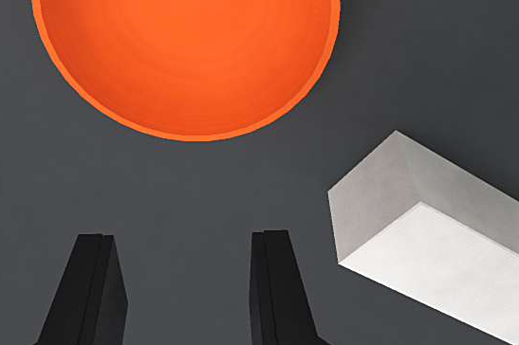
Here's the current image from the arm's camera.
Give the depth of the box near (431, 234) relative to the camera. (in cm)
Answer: 21.1cm.
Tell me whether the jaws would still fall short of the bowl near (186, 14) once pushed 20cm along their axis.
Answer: No.
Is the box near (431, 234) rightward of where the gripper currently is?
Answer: Yes.
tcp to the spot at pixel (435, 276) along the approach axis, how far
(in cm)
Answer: 7.4cm.
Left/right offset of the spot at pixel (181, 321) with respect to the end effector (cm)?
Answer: Left 1.7cm.
